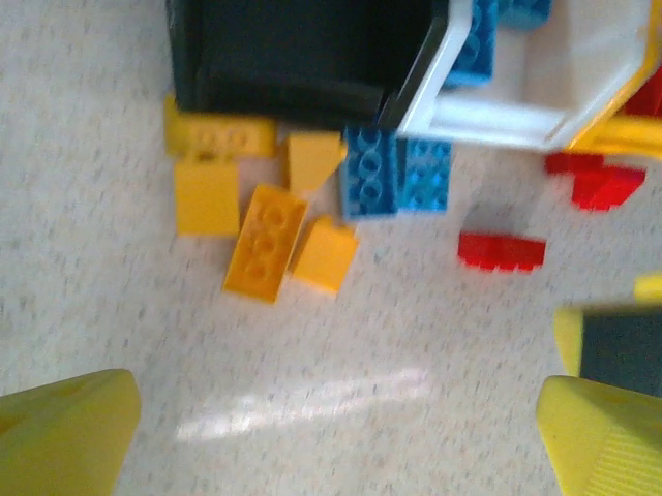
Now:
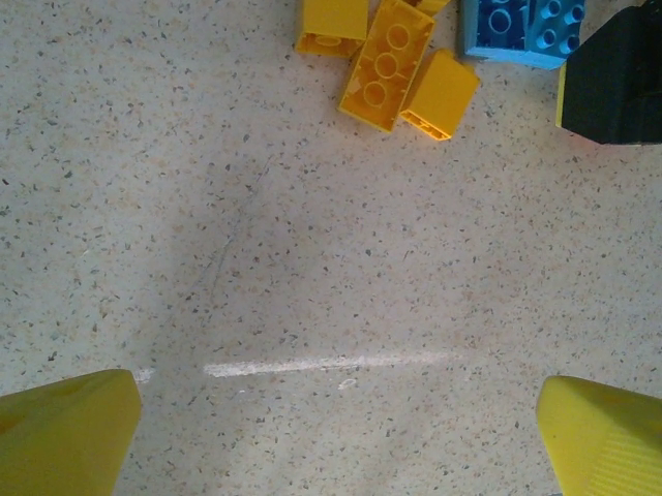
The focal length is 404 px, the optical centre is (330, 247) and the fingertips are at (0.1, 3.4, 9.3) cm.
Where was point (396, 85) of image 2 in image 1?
[278, 258]
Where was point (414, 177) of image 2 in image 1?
[309, 324]
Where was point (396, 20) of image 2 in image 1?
[272, 202]
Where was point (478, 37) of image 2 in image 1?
[351, 208]
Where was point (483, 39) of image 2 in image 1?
[357, 208]
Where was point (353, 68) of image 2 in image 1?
[234, 250]
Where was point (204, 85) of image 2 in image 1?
[93, 276]
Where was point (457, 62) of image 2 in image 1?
[337, 226]
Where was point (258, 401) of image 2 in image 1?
out of view
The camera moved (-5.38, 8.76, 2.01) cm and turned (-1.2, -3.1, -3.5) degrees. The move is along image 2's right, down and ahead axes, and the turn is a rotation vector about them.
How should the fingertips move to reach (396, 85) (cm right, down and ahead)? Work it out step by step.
Match in image 1: (278, 258)
Lens distortion: small
Corrected for the turn = (278, 258) rotated by (1.2, 3.1, 3.5) degrees = (300, 247)
Shift in y = 247 - 85 = 162 px
Pixels from centre = 247 - 247 = 0 px
Depth = (focal length · move down - pixels from centre · move ahead) / shift = (404 · 8.76 - 0 · 2.01) / 162 = (3539.04 - 0) / 162 = 3539.04 / 162 = 21.8 cm
Right of the camera = (x - centre x) · depth / focal length = (396 - 330) · 21.8 / 404 = 3.6 cm
Down from the camera = (y - centre y) · depth / focal length = (85 - 247) · 21.8 / 404 = -8.7 cm
Offset = (right, down, depth) - fingertips = (3.6, -8.7, 21.8) - (0.1, 3.4, 9.3) = (3.5, -12.1, 12.5) cm
Would the fingertips close on that exact spot? no
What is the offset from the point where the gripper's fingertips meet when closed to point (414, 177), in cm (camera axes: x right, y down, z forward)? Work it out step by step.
Match in image 1: (309, 324)
Lens distortion: small
Corrected for the turn = (309, 324) rotated by (1.2, 3.1, 3.5) degrees = (327, 314)
Shift in y = 314 - 177 = 137 px
Pixels from centre = 314 - 247 = 67 px
Depth = (focal length · move down - pixels from centre · move ahead) / shift = (404 · 8.76 - 67 · 2.01) / 137 = (3539.04 - 134.67) / 137 = 3404.37 / 137 = 24.8 cm
Right of the camera = (x - centre x) · depth / focal length = (414 - 330) · 24.8 / 404 = 5.2 cm
Down from the camera = (y - centre y) · depth / focal length = (177 - 247) · 24.8 / 404 = -4.3 cm
Offset = (right, down, depth) - fingertips = (5.2, -4.3, 24.8) - (0.1, 3.4, 9.3) = (5.1, -7.7, 15.5) cm
Would the fingertips close on that exact spot? no
